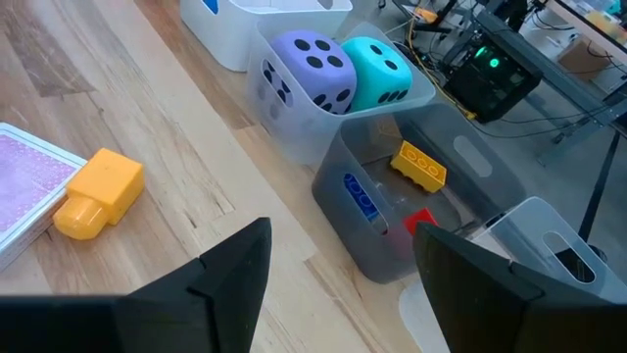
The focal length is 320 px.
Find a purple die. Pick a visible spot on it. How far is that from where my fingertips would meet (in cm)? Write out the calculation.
Where the fingertips would meet: at (345, 233), depth ≈ 10.9 cm
Purple die: at (316, 60), depth ≈ 30.8 cm
Forward = object depth - fingertip depth = 30.8 - 10.9 = 19.9 cm
Right of the fingertips ≈ -0.8 cm
Down from the fingertips ≈ -13.3 cm
Total distance = √(forward² + right² + down²) = √(19.9² + (-0.8)² + (-13.3)²) = 23.9 cm
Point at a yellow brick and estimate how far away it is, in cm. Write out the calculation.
Position in the image: (412, 162)
Opposite edges: (398, 153), (444, 185)
Size in the image = √((444 - 398)² + (185 - 153)²) = 56 px
Actual size ≈ 6.6 cm
Depth = focal length · actual size / size in the image = 320 · 6.6 / 56 = 37.7 cm
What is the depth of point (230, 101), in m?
0.35
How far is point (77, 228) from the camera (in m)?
0.20
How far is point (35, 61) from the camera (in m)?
0.28
